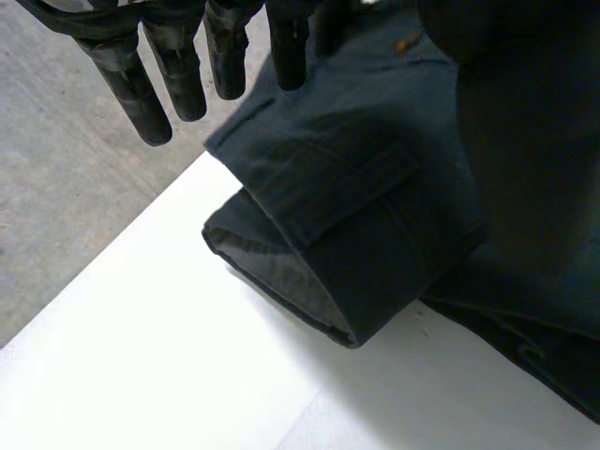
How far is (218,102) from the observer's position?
25.91 inches

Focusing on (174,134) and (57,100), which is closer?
(57,100)

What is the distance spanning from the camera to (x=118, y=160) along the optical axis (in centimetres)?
59.2

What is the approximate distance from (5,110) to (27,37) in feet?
0.347

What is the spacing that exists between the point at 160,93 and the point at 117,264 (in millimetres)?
298

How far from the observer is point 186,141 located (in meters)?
0.642

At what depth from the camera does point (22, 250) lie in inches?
21.53

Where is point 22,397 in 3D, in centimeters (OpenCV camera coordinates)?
(-26.1, 16.0, 34.3)

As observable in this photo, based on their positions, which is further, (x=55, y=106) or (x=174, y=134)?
(x=174, y=134)

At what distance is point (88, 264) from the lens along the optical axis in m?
0.574

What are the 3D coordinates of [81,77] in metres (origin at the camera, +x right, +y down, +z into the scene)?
(-0.329, -0.226, 0.545)

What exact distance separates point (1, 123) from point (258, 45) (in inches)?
16.71

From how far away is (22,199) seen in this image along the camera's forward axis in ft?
1.756

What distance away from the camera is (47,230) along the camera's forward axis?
0.558 m

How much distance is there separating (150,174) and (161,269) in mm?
296

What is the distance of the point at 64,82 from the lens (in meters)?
0.535

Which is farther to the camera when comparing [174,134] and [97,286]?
[174,134]

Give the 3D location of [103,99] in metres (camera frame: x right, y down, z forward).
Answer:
(-0.306, -0.199, 0.566)

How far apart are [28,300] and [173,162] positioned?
311 millimetres

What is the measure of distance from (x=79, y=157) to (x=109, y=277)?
8.74 inches

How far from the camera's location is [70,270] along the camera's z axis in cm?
58.5
